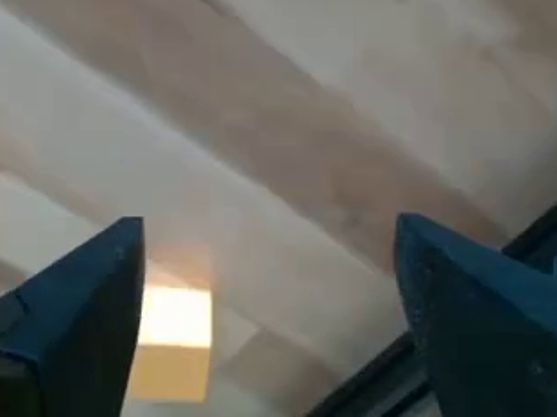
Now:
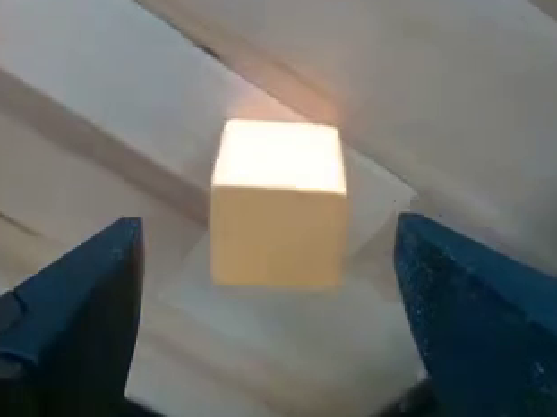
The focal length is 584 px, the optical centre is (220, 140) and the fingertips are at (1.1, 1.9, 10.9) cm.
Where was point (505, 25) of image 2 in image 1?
[307, 239]
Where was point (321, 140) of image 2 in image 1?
[200, 300]
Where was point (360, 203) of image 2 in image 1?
[224, 338]
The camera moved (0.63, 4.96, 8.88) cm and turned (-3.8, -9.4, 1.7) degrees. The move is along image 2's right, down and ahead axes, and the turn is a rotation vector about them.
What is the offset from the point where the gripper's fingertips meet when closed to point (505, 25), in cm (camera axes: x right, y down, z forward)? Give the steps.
Same point in image 1: (307, 239)
Lens distortion: small
With the camera's turn undone = (307, 239) rotated by (3.8, 9.4, -1.7) degrees = (410, 198)
Shift in y = 198 - 25 = 173 px
Pixels from centre = 198 - 140 = 58 px
Depth = (focal length * move down - pixels from centre * move ahead) / shift = (584 * 4.96 - 58 * 8.88) / 173 = (2896.64 - 515.04) / 173 = 2381.6 / 173 = 13.8 cm
Right of the camera = (x - centre x) * depth / focal length = (505 - 220) * 13.8 / 584 = 6.7 cm
Down from the camera = (y - centre y) * depth / focal length = (25 - 140) * 13.8 / 584 = -2.7 cm
From the fingertips = (right, down, depth) - fingertips = (6.7, -2.7, 13.8) - (1.1, 1.9, 10.9) = (5.6, -4.6, 2.9) cm
Would closing now pinch that exact spot? no
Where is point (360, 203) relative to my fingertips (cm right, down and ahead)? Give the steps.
Same point in image 1: (224, 338)
Lens distortion: small
With the camera's turn undone = (224, 338) rotated by (3.8, 9.4, -1.7) degrees = (325, 297)
Shift in y = 297 - 203 = 94 px
Pixels from centre = 297 - 140 = 157 px
Depth = (focal length * move down - pixels from centre * move ahead) / shift = (584 * 4.96 - 157 * 8.88) / 94 = (2896.64 - 1394.16) / 94 = 1502.48 / 94 = 16.0 cm
Right of the camera = (x - centre x) * depth / focal length = (360 - 220) * 16.0 / 584 = 3.8 cm
Down from the camera = (y - centre y) * depth / focal length = (203 - 140) * 16.0 / 584 = 1.7 cm
From the fingertips = (right, down, depth) - fingertips = (3.8, 1.7, 16.0) - (1.1, 1.9, 10.9) = (2.7, -0.2, 5.1) cm
Would closing now pinch that exact spot? no
